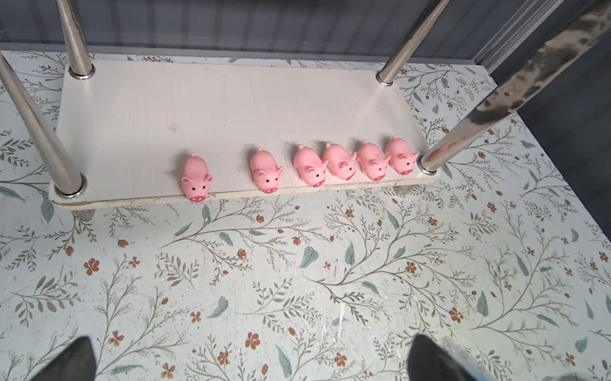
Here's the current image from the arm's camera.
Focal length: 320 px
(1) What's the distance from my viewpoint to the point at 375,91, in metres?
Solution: 0.542 m
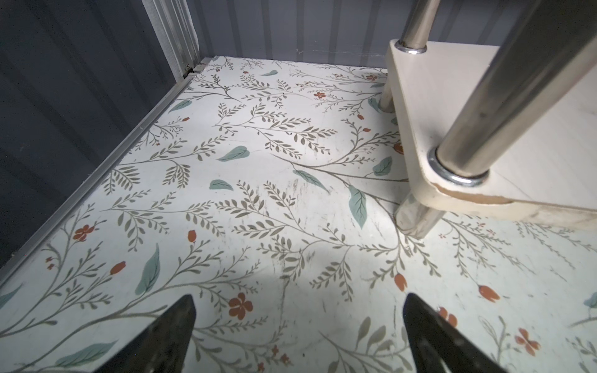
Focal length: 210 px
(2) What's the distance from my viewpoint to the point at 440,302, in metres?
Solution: 0.136 m
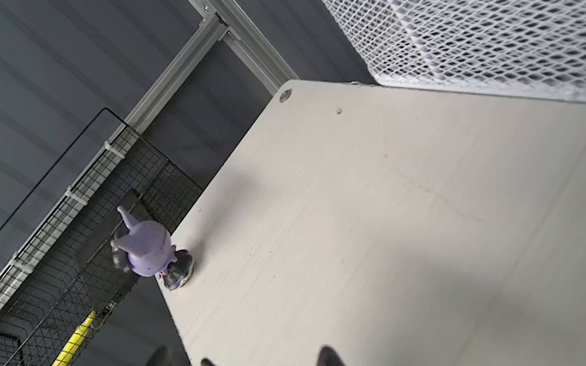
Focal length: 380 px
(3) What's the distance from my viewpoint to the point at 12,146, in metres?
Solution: 0.511 m
